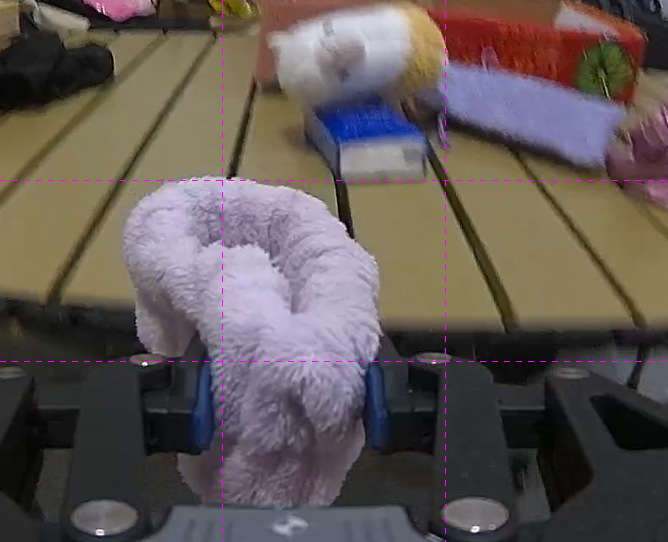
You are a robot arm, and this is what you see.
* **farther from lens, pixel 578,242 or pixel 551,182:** pixel 551,182
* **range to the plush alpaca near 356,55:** 0.337 m
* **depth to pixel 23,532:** 0.057 m
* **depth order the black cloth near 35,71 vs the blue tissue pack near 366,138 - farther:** the black cloth
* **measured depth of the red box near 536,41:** 0.506 m
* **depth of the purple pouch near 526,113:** 0.400 m
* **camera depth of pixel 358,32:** 0.341 m
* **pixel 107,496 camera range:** 0.067 m
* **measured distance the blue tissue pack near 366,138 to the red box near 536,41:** 0.261 m
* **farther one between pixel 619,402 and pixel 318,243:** pixel 318,243
